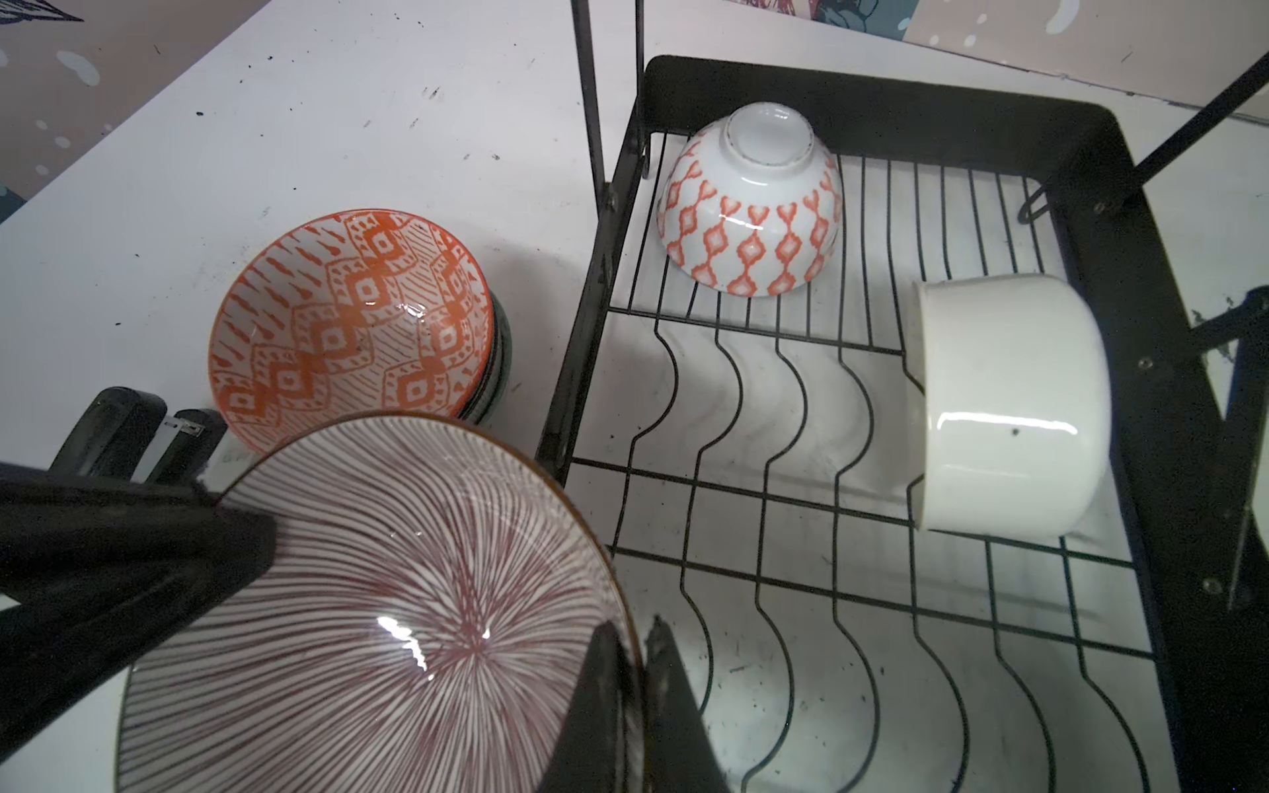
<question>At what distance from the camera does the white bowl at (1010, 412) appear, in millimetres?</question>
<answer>155 mm</answer>
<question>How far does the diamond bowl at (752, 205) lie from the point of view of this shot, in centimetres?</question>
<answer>23.8 cm</answer>
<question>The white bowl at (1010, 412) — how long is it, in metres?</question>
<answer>0.096 m</answer>
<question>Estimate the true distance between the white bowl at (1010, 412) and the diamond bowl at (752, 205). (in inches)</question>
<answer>5.7 in</answer>
